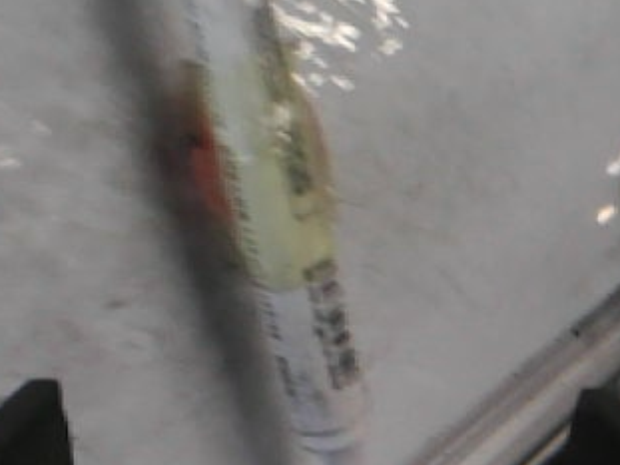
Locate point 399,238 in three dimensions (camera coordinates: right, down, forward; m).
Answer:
(0.020, 0.001, 0.218)

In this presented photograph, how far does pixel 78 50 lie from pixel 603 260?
0.165 meters

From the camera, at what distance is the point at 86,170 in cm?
16.7

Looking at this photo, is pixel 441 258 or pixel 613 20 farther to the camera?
pixel 613 20

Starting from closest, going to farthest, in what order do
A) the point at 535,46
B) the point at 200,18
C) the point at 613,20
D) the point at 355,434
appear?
1. the point at 200,18
2. the point at 355,434
3. the point at 535,46
4. the point at 613,20

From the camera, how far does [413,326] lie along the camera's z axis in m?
0.221

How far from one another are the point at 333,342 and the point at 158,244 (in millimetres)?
36

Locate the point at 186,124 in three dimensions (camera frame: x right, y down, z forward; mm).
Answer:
(-23, -20, 179)

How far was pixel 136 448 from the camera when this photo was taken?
175 millimetres

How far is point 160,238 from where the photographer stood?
17.7 cm

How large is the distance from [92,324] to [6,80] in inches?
1.69

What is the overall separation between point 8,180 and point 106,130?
0.020 meters

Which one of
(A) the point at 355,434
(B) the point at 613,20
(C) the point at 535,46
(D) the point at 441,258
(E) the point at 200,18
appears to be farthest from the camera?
(B) the point at 613,20

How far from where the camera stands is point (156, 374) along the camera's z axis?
17.7 cm

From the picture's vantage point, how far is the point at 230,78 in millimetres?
158

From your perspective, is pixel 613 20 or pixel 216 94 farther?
pixel 613 20

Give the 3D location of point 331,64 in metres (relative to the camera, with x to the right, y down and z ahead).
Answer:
(0.005, -0.035, 0.204)

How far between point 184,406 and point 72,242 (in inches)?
1.49

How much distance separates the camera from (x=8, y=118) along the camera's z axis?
0.157m

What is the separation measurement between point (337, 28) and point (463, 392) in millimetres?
89

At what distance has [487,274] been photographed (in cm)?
23.8

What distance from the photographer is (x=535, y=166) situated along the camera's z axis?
0.251 metres

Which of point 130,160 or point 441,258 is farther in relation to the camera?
point 441,258
